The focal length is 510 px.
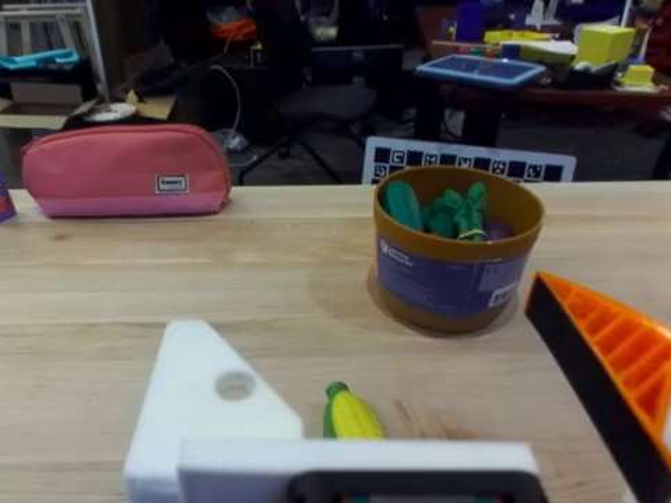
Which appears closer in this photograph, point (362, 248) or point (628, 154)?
point (362, 248)

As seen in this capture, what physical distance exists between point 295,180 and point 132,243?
7.160 feet

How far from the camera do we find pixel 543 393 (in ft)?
1.276

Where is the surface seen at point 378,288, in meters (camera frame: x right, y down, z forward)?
(0.040, 0.035, 0.488)

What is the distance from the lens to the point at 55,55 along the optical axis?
2.914 m

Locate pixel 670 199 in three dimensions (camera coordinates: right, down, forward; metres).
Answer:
(0.414, -0.065, 0.667)

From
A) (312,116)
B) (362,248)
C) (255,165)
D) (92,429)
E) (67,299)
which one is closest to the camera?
(92,429)

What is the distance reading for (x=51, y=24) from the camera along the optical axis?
3092mm

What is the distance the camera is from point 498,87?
1.408 meters

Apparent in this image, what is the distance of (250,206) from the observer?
0.618 meters

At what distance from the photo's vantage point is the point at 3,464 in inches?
12.26

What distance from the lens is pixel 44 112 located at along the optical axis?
2.870 m

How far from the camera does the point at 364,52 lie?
8.717 ft

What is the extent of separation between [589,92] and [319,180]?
1.456m

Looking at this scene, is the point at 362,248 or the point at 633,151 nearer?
the point at 362,248

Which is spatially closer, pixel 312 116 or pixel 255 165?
pixel 312 116

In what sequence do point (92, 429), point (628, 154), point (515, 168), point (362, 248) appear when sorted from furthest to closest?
point (628, 154)
point (515, 168)
point (362, 248)
point (92, 429)

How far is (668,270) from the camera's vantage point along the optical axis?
1.750 ft

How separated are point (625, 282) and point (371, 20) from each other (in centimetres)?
307.9

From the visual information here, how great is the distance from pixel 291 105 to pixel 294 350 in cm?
212.3

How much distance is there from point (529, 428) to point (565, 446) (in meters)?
0.024

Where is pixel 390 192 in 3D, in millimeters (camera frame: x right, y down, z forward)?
(47, -51, 445)

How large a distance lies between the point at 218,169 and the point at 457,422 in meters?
0.363
